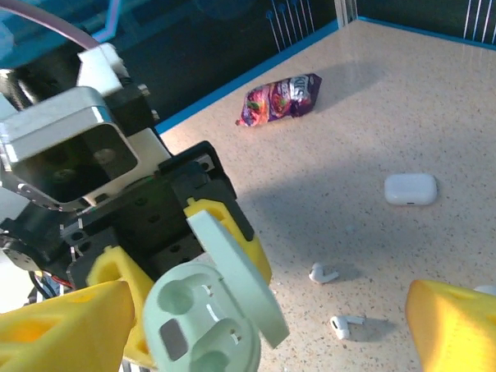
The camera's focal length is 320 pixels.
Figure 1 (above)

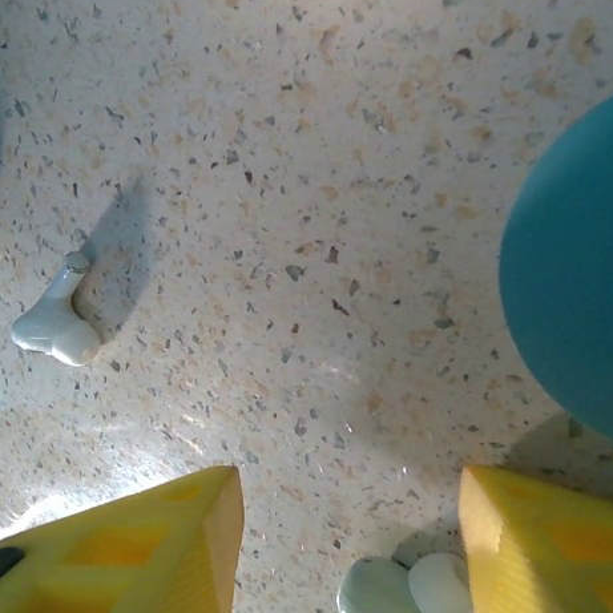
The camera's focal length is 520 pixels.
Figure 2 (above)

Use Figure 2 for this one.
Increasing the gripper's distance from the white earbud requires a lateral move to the right.
